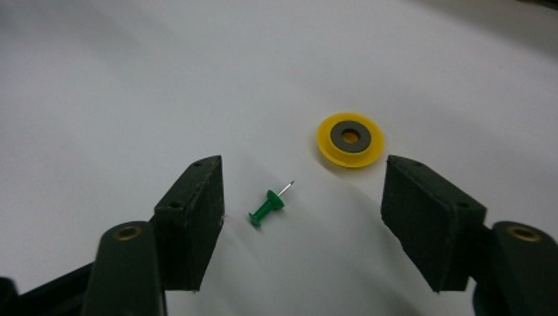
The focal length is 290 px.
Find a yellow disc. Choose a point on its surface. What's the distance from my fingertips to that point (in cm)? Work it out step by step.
Where the fingertips would meet: at (300, 174), depth: about 11.2 cm
Yellow disc: at (349, 137), depth: about 12.7 cm
Forward = object depth - fingertip depth = 12.7 - 11.2 = 1.5 cm
Right of the fingertips: about 2.3 cm
Down from the fingertips: about -1.6 cm
Total distance = sqrt(forward^2 + right^2 + down^2) = sqrt(1.5^2 + 2.3^2 + (-1.6)^2) = 3.2 cm
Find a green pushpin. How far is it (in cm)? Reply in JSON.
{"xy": [274, 204], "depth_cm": 11.2}
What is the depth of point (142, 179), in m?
0.123
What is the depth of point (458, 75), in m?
0.151
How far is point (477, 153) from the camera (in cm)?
12.5
